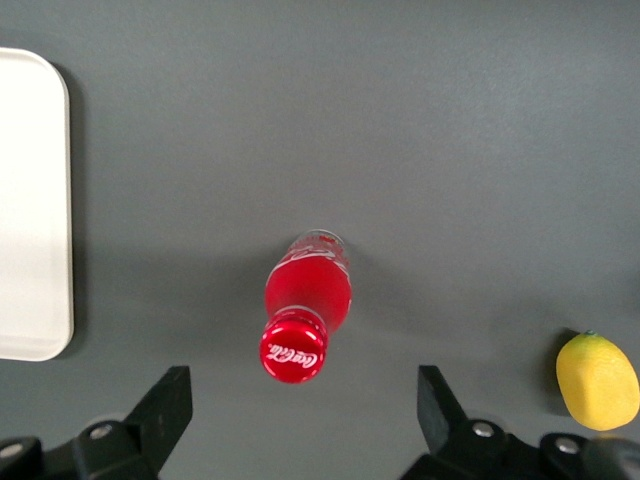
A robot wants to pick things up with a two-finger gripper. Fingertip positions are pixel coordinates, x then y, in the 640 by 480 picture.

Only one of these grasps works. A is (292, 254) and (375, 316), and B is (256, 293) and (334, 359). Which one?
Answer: B

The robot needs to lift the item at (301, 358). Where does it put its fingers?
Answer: [[247, 315], [347, 335]]

